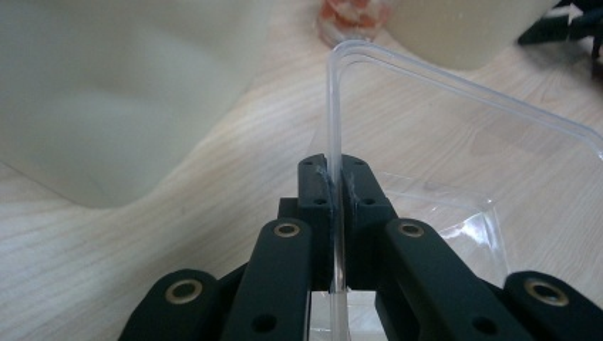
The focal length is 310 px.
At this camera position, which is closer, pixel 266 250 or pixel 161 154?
pixel 266 250

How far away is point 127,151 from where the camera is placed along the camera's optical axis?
12.0 centimetres

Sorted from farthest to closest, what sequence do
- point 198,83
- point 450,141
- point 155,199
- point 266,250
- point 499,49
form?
1. point 499,49
2. point 450,141
3. point 155,199
4. point 198,83
5. point 266,250

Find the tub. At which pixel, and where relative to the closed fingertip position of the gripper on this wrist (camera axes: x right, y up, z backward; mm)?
[120,91], offset (-66, 32, 18)

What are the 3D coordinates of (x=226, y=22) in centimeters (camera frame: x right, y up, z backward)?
(-3.0, 5.9, -12.1)

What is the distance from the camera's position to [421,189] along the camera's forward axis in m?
0.205

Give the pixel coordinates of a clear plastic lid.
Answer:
(454, 85)

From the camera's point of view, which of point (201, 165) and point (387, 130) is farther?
point (387, 130)

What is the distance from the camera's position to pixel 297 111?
0.204 m

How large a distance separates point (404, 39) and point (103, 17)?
247 mm

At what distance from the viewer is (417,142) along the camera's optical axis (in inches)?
8.60

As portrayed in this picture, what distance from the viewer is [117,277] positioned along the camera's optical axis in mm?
134

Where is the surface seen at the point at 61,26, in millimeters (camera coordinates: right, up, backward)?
(-54, 33, -69)

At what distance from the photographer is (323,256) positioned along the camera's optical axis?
8.0cm

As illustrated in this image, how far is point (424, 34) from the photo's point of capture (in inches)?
9.91

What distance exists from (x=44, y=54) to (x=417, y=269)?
0.095 m

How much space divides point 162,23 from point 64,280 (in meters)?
0.114

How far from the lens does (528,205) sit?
0.711 ft

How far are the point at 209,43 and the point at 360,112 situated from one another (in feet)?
0.409
